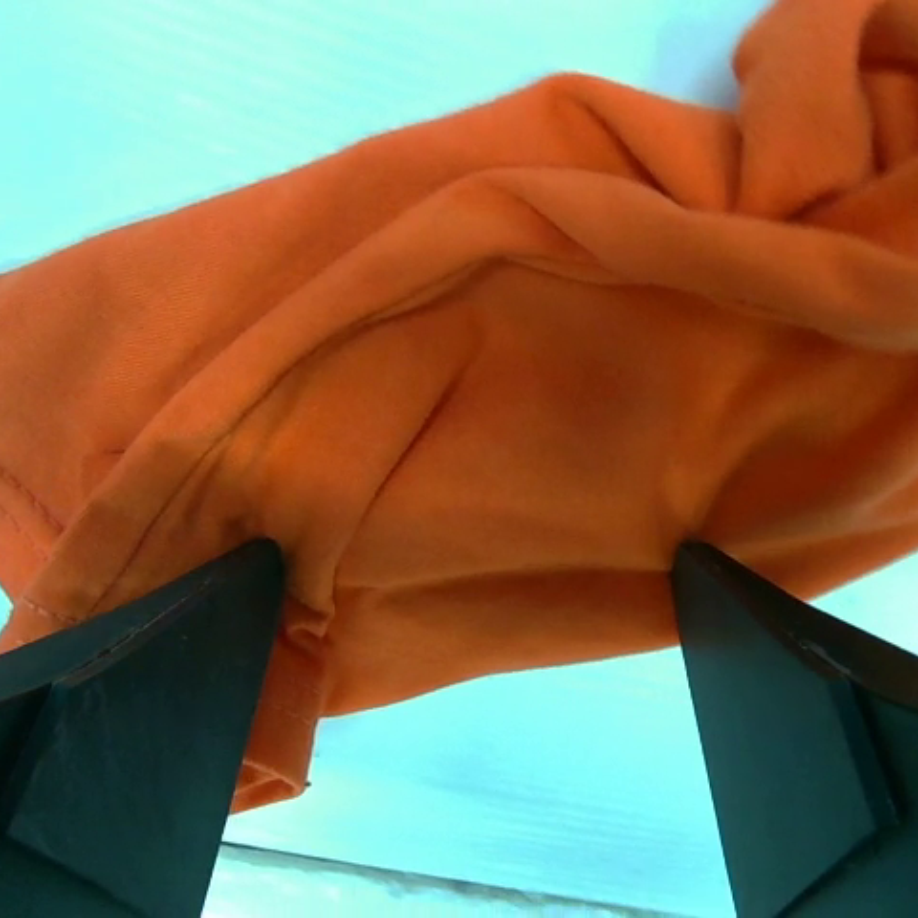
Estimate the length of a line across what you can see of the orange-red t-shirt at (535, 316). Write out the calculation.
True size ≈ 10.7 cm
Endpoints: (460, 114), (659, 647)
Size in pixels = √((659 - 460)² + (647 - 114)²) = 569 px
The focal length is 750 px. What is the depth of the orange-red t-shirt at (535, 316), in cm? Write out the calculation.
Distance = focal length × true size / size in pixels = 750 × 10.7 / 569 = 14.1 cm
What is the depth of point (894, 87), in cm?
10.9
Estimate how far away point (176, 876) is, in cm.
10.2
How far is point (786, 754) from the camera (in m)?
0.089
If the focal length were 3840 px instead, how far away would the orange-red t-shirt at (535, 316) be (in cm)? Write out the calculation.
Distance = focal length × true size / size in pixels = 3840 × 10.7 / 569 = 72.2 cm
